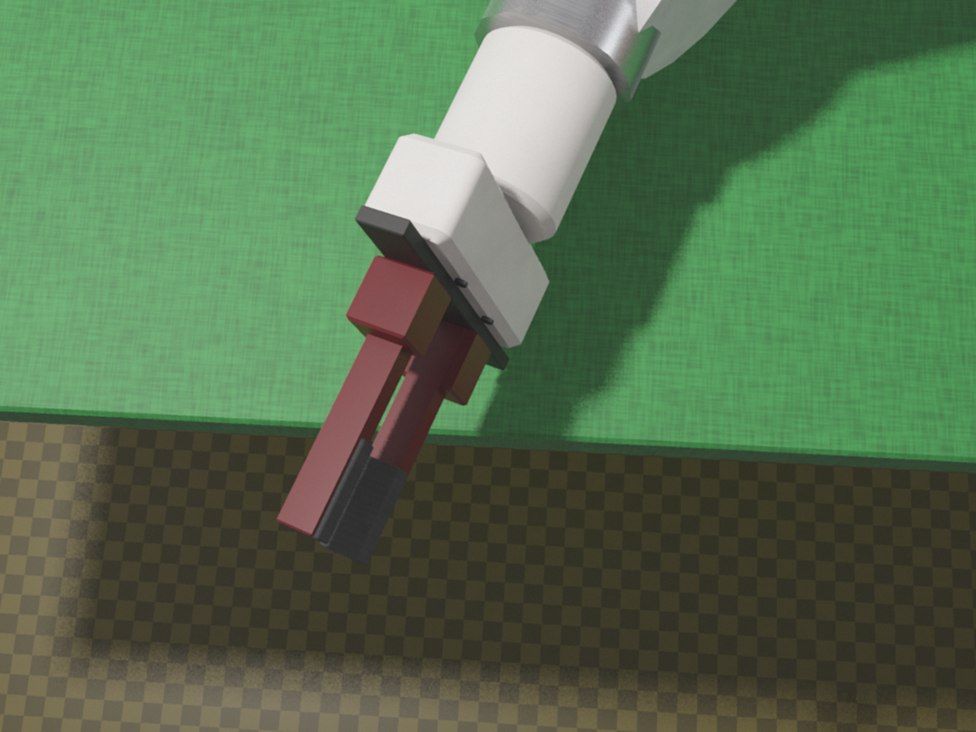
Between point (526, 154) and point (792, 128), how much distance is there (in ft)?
0.594

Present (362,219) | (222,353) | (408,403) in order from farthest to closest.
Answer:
(222,353) → (408,403) → (362,219)

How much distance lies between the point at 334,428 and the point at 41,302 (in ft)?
0.666

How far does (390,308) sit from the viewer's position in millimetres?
394

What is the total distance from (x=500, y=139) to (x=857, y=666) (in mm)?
1141

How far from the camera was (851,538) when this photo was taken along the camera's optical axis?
1422mm

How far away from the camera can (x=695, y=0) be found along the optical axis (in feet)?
1.500

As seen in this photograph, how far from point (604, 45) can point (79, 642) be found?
1192 millimetres

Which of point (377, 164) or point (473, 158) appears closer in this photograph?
point (473, 158)

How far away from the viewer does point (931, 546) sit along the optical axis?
4.653 feet

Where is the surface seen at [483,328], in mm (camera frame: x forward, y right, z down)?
(452, -2, -14)

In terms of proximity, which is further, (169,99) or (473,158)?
(169,99)

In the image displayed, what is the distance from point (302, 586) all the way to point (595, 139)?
1066 millimetres

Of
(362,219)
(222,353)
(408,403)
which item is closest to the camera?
(362,219)

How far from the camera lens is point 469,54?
555 mm

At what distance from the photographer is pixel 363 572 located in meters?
1.420

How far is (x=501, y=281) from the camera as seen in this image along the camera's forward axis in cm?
43.2

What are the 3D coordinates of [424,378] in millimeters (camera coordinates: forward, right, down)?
(440, -23, 5)

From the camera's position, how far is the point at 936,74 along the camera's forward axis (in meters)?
0.549

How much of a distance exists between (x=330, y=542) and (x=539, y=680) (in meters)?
1.016

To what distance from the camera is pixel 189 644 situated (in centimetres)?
140.3

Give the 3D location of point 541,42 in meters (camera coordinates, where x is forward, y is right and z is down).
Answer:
(0.426, 0.019, -0.115)
